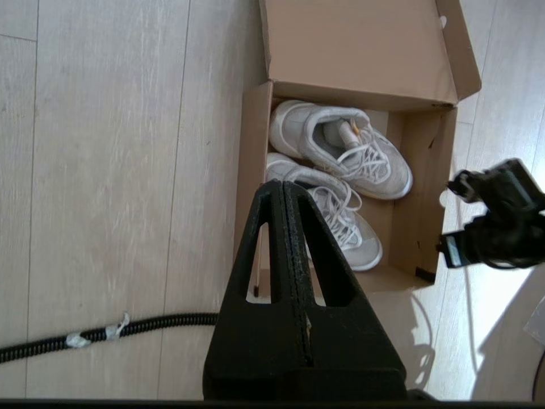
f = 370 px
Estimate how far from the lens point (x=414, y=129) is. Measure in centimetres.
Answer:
Roughly 72.6 centimetres from the viewpoint.
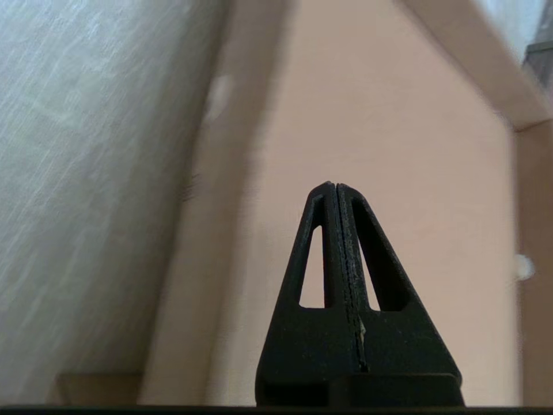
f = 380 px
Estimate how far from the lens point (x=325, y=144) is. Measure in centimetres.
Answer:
Roughly 25.2 centimetres from the viewpoint.
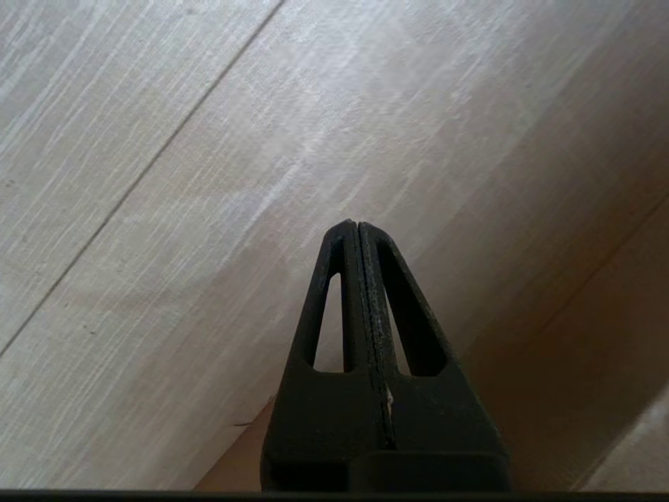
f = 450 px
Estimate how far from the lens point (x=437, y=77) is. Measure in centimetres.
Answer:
Roughly 24.8 centimetres from the viewpoint.
